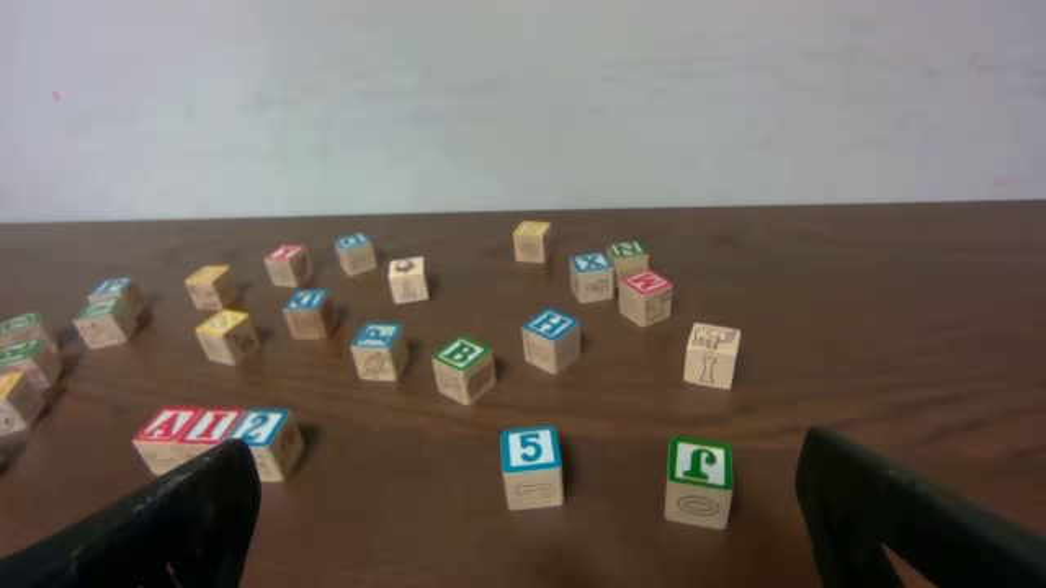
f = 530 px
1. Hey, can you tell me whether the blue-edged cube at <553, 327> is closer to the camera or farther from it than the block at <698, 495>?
Farther
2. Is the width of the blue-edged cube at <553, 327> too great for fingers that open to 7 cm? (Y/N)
N
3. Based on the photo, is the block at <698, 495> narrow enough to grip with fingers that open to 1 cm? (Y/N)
N
